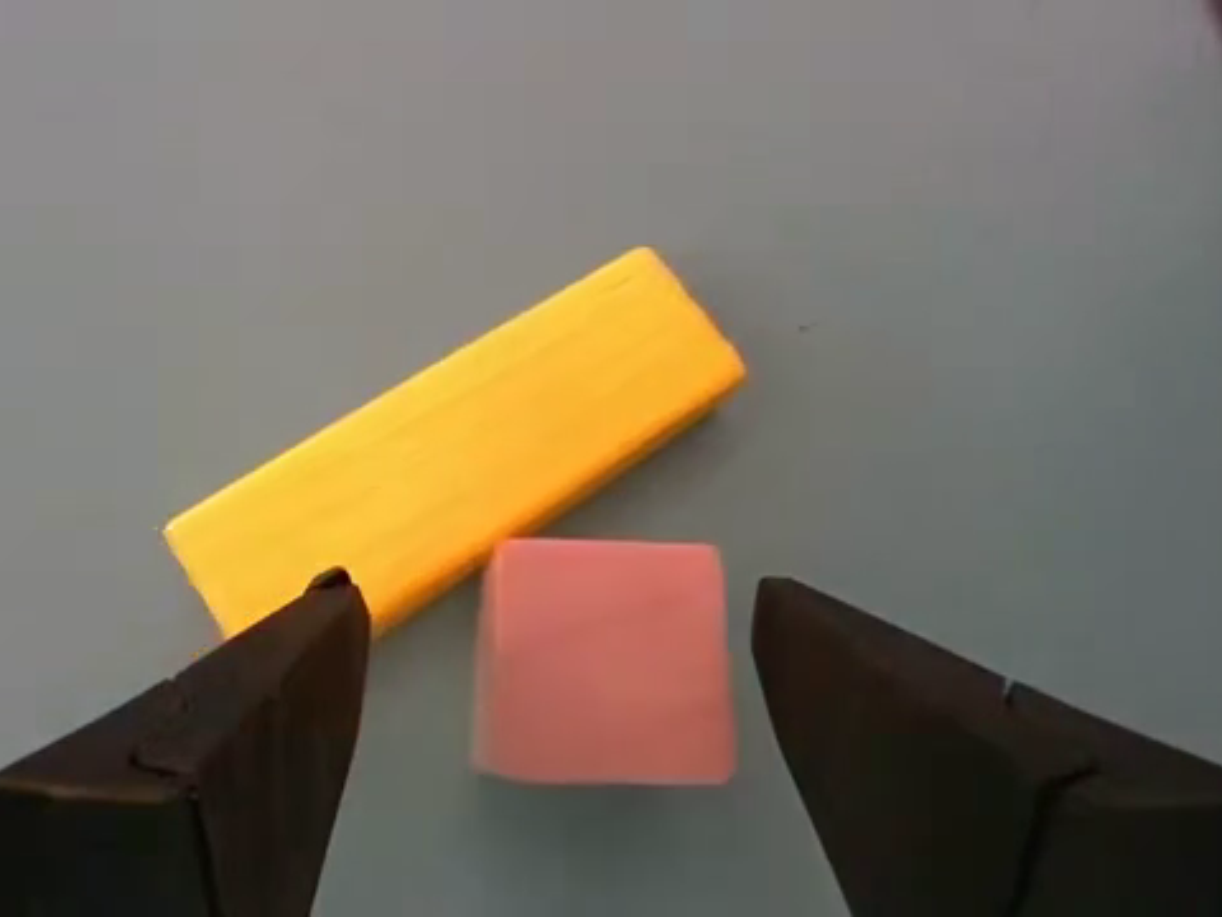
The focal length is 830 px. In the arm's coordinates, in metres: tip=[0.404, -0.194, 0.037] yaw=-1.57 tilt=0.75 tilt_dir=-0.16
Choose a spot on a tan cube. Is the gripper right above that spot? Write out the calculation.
Tan cube: at (602, 655)
Spot straight below the gripper: (567, 609)
Offset right in the image ≈ 0.003 m
Offset up in the image ≈ -0.007 m
Image right, in the arm's axes = (cos(yaw), sin(yaw)) = (cos(-1.57), sin(-1.57)) = (0.001, -1.000)
Image up, in the arm's axes = (-sin(yaw), cos(yaw)) = (1.000, 0.001)
Move = offset right × image right + offset up × image up = 0.003 × (0.001, -1.000) + (-0.007) × (1.000, 0.001) = (-0.007, -0.003) m
New position = tip + move = (0.404, -0.194) + (-0.007, -0.003) = (0.397, -0.197) m
Length of the move = √((-0.007)² + (-0.003)²) = 0.008 m
Lined up (within 0.02 m)? 0.008 < 0.02, so yes
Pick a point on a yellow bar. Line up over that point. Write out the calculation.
Yellow bar: at (459, 439)
Spot straight below the gripper: (567, 609)
Offset right in the image ≈ -0.014 m
Offset up in the image ≈ 0.027 m
Image right, in the arm's axes = (cos(yaw), sin(yaw)) = (cos(-1.57), sin(-1.57)) = (0.001, -1.000)
Image up, in the arm's axes = (-sin(yaw), cos(yaw)) = (1.000, 0.001)
Move = offset right × image right + offset up × image up = -0.014 × (0.001, -1.000) + 0.027 × (1.000, 0.001) = (0.027, 0.014) m
New position = tip + move = (0.404, -0.194) + (0.027, 0.014) = (0.431, -0.180) m
Length of the move = √(0.027² + 0.014²) = 0.030 m
Lined up already (within 0.02 m)? 0.030 ≥ 0.02, so no
